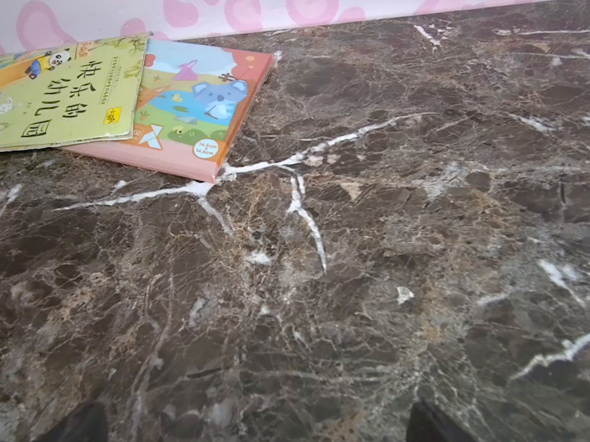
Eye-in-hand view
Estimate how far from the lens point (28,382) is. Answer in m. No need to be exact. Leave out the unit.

0.14

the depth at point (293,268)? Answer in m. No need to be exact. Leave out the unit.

0.19

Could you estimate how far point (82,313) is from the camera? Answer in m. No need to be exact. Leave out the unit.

0.16

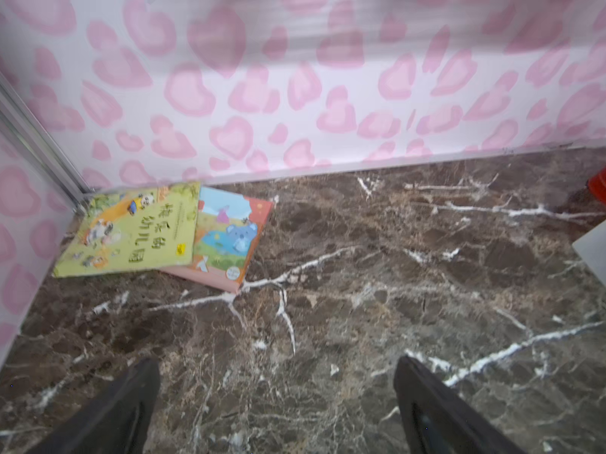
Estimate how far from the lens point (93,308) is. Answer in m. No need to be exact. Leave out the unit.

0.28

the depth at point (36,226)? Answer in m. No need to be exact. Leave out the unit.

0.34

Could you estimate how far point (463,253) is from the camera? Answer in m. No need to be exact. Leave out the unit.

0.37

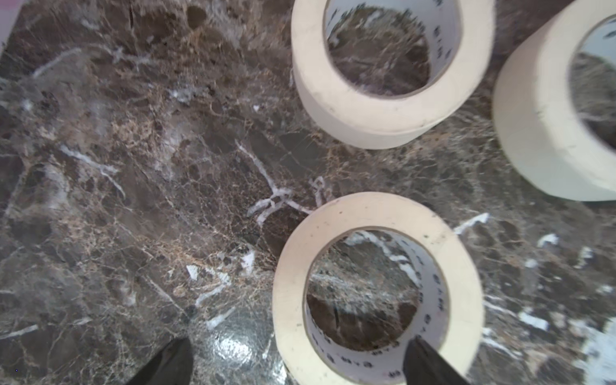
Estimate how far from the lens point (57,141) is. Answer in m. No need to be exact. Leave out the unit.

0.19

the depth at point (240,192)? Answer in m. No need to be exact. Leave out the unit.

0.19

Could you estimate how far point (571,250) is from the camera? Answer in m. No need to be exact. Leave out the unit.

0.18

